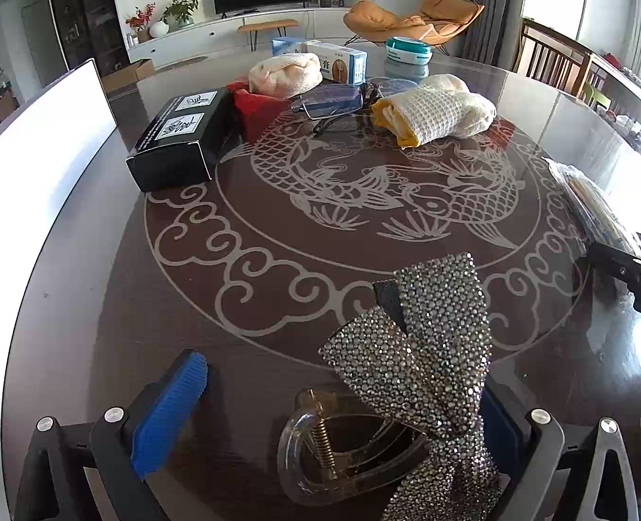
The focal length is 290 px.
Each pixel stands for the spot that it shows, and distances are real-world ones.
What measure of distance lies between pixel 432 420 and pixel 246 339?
0.281 feet

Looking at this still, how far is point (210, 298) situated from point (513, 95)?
50.7 cm

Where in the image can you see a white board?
[27,171]

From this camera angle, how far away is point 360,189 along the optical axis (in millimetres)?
173

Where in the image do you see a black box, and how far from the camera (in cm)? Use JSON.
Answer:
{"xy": [182, 138], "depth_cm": 16.1}

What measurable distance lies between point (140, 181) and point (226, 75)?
266 millimetres

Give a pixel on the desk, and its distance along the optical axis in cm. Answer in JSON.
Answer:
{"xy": [98, 322], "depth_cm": 12.3}

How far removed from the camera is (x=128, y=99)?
0.335 meters

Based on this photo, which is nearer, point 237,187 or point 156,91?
point 237,187

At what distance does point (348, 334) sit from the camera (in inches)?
3.13

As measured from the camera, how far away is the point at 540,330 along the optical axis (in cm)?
11.3

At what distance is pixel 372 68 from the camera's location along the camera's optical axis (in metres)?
0.325

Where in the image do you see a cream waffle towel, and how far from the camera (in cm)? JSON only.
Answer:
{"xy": [436, 110], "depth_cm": 18.2}

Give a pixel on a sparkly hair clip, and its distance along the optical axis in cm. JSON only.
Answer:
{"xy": [408, 397], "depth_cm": 6.8}

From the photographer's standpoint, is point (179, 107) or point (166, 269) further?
point (179, 107)

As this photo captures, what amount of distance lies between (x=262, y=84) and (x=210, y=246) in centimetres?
17.9

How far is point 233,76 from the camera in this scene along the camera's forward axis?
326 mm

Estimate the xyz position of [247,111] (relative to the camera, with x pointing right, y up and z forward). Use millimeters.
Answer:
(-61, 122, 202)

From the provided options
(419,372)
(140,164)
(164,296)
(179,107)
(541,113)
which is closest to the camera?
(419,372)

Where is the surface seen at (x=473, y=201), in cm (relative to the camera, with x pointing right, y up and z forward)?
(10.3, 4.0, 16.7)

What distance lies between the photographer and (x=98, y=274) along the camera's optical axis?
142 mm

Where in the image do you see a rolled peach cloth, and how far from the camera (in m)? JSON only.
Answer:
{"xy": [286, 75], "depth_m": 0.223}

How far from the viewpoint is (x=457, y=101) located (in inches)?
7.18
